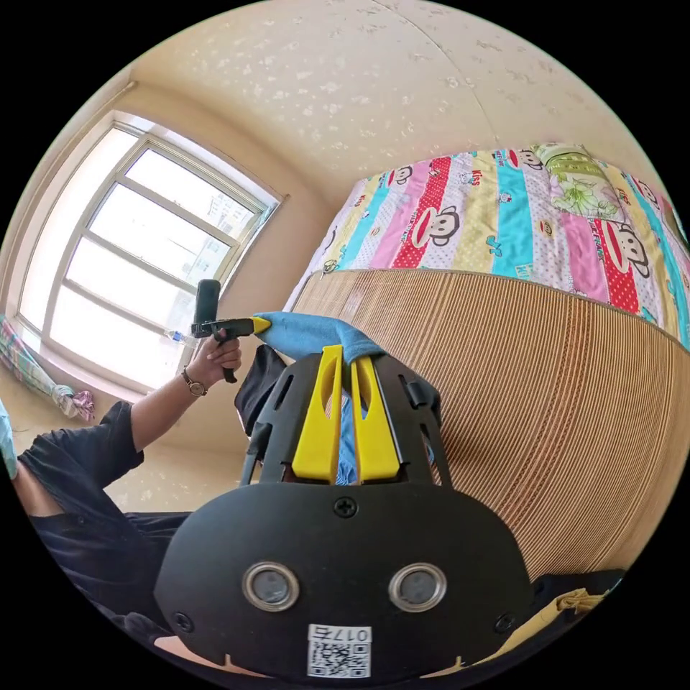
What's the distance between the surface at (256, 178) and the surface at (241, 203) in centimetres?
Answer: Around 30.6 centimeters.
I want to know how far the surface at (306, 303) is from the camera. Measure in centimetres.
Answer: It's about 106.9 centimeters away.
Which of these is closer to the viewer: the surface at (517, 341) or the surface at (293, 245)?
Answer: The closer one is the surface at (517, 341).
Quick one: the surface at (256, 178) nearer the lens than the surface at (300, 209)?
Answer: yes
From where this photo was taken, how far away is the surface at (241, 203) in centimetres?
Answer: The camera is 138.4 centimeters from the surface at (241, 203).
